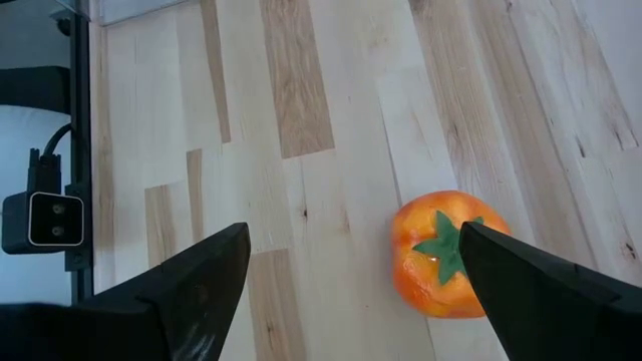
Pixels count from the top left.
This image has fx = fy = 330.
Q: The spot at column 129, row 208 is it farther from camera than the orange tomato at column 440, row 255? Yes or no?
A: yes
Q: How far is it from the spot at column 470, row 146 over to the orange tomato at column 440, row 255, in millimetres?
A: 108 mm
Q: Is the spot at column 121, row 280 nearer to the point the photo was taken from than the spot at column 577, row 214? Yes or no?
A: no
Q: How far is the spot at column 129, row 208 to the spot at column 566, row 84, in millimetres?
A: 376 mm
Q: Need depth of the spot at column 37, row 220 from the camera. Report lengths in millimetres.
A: 248 mm
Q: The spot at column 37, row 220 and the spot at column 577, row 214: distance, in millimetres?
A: 401 mm
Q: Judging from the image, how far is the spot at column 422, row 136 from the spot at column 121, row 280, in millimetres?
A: 280 mm
